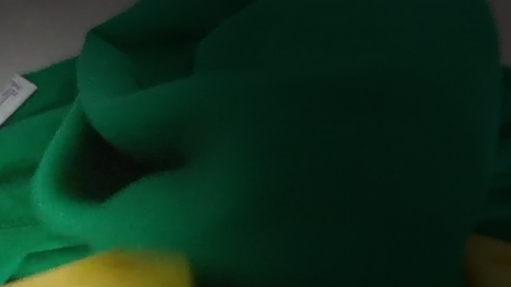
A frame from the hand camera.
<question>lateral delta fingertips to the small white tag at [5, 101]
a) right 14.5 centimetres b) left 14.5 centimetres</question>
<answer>b</answer>
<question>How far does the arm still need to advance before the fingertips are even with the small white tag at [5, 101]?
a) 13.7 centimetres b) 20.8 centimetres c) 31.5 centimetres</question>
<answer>a</answer>
